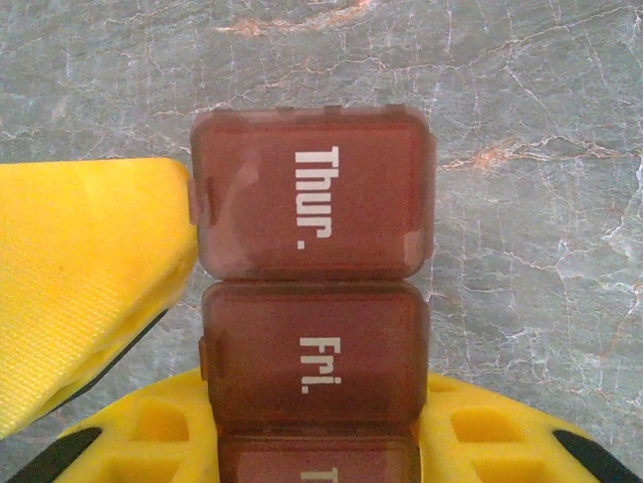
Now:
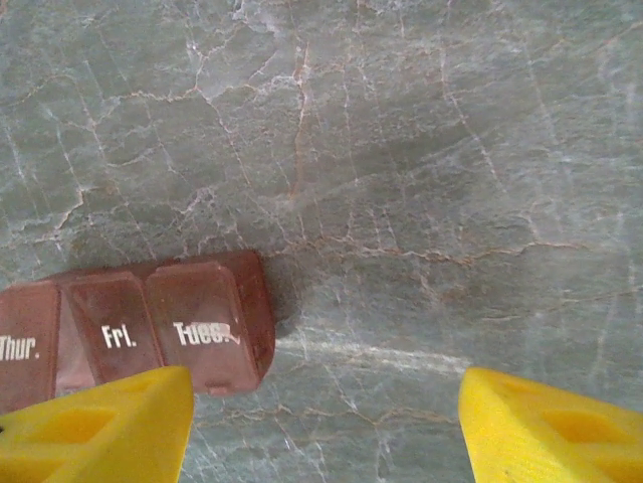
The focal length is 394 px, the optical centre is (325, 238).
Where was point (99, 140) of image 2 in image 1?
[464, 269]
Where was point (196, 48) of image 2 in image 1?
[566, 245]
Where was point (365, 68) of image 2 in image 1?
out of view
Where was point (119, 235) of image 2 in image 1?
[446, 333]
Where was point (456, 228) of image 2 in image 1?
out of view
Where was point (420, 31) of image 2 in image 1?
out of view
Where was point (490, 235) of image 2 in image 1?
out of view
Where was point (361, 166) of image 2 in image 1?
out of view
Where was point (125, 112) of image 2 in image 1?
[493, 260]
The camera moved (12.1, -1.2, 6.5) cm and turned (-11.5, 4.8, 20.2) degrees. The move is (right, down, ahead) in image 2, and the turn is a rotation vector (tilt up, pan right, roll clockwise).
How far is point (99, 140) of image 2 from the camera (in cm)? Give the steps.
Same point in image 1: (464, 269)
Lens distortion: small
Corrected for the turn = (464, 269) rotated by (11.5, -4.8, -20.2) degrees = (419, 147)
Shift in x = 419 − 99 = 320 px
Pixels from centre = 419 − 325 = 94 px
Depth = (focal length × move right − pixels from centre × move ahead) ÷ shift = (394 × 12.1 − 94 × 6.5) ÷ 320 = (4767.4 − 611) ÷ 320 = 4156.4 ÷ 320 = 13.0 cm
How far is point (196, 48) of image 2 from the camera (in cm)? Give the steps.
Same point in image 1: (566, 245)
Lens distortion: small
Corrected for the turn = (566, 245) rotated by (11.5, -4.8, -20.2) degrees = (505, 90)
Shift in x = 505 − 196 = 309 px
Pixels from centre = 505 − 325 = 180 px
Depth = (focal length × move right − pixels from centre × move ahead) ÷ shift = (394 × 12.1 − 180 × 6.5) ÷ 309 = (4767.4 − 1170) ÷ 309 = 3597.4 ÷ 309 = 11.6 cm
